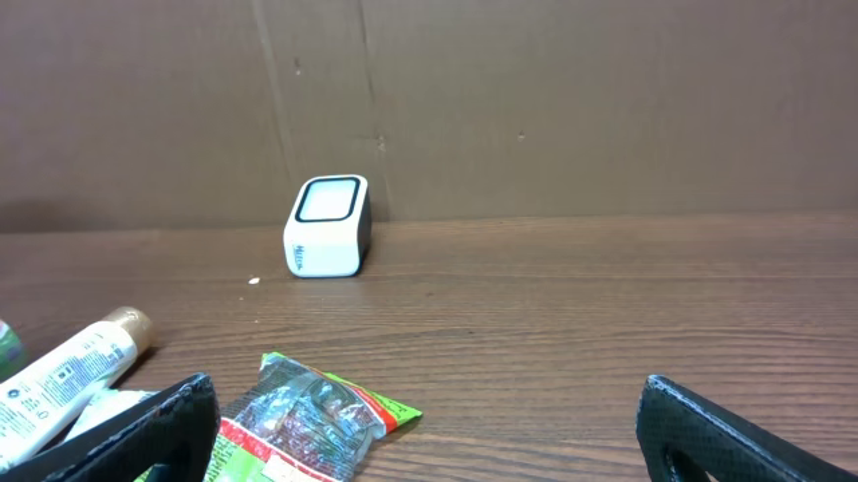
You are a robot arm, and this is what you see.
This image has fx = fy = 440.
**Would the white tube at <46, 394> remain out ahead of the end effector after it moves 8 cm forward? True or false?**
true

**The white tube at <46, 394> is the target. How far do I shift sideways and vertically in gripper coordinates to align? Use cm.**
left 28.9 cm / down 17.2 cm

